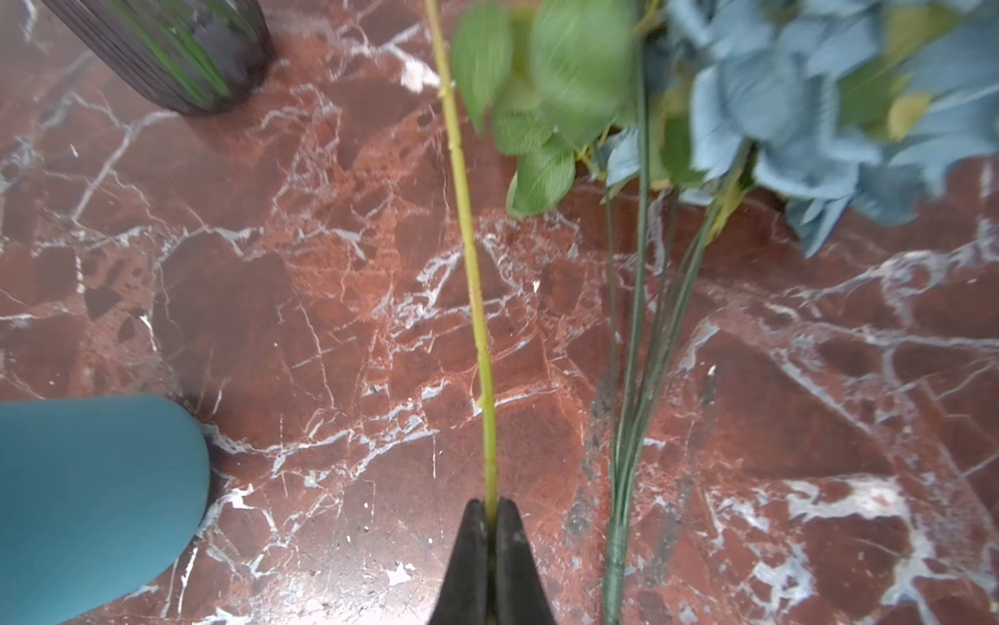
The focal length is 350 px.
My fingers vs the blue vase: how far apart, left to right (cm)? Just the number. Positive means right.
-17.5
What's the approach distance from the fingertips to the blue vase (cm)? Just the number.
5.6
